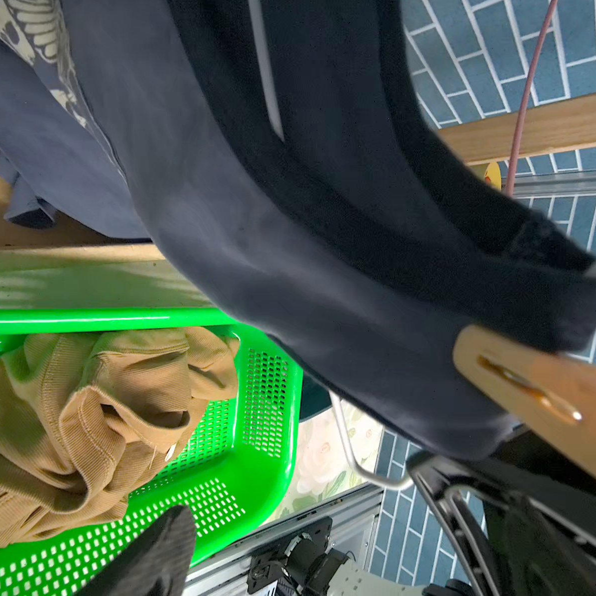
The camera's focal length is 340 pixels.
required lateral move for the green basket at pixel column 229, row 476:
left
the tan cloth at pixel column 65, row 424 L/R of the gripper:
left
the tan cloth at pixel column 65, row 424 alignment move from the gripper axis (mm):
214 to the left and 95 down
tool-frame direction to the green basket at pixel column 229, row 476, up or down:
down
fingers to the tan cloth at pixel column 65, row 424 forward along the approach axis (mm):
133
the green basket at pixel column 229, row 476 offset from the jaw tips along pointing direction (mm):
266
